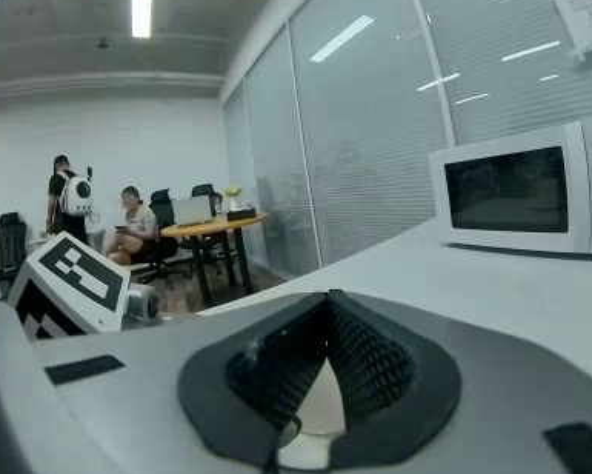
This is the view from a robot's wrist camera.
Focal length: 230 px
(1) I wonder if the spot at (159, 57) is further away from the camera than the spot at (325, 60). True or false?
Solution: true
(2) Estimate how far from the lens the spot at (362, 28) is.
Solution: 0.87 metres
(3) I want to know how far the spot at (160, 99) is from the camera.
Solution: 2.85 metres
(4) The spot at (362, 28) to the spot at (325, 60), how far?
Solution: 0.34 metres
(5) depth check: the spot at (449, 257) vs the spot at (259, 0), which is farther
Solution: the spot at (259, 0)
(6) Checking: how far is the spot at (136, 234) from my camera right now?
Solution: 2.22 metres
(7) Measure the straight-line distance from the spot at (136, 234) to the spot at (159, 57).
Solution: 2.58 metres
